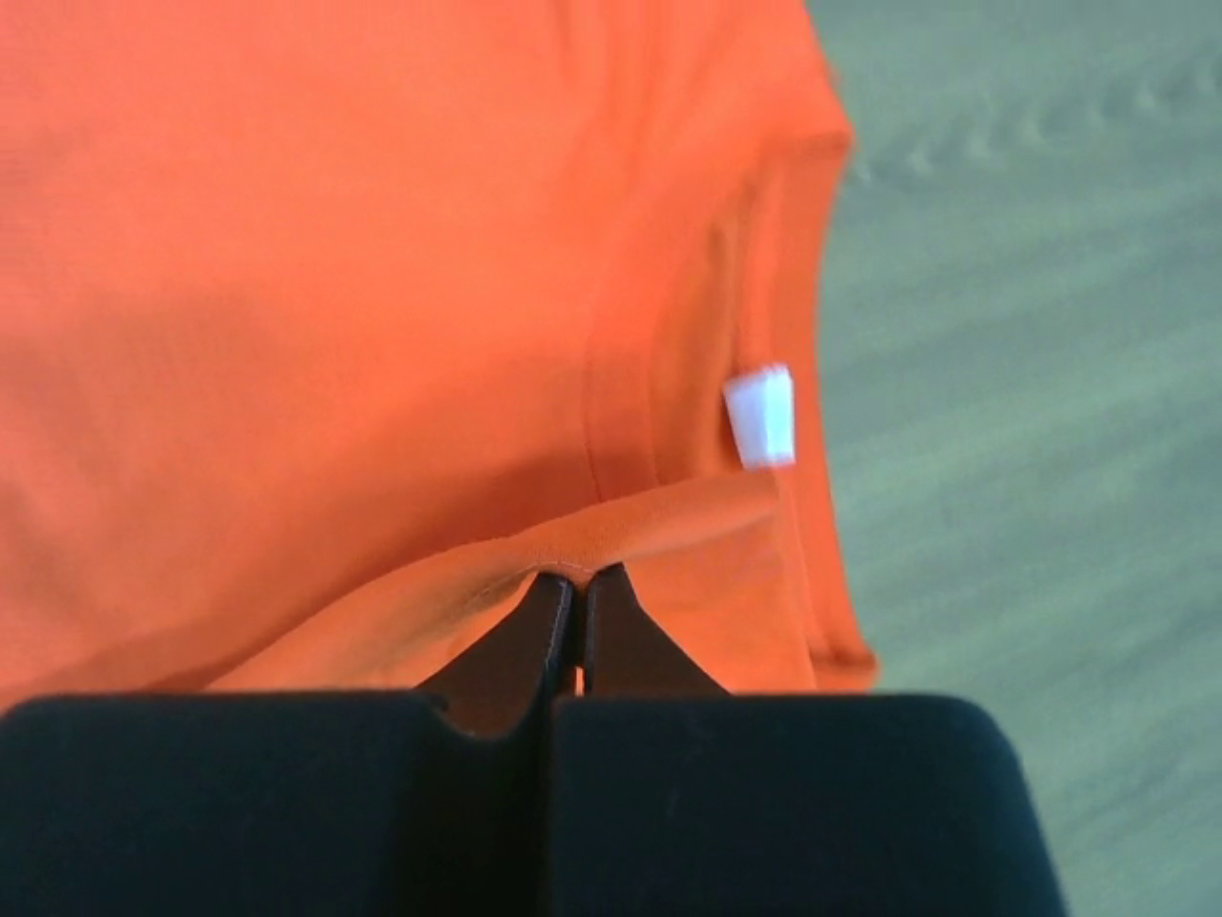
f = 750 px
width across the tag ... 19 millimeters
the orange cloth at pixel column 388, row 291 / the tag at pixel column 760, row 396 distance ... 113 millimeters
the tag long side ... 30 millimeters
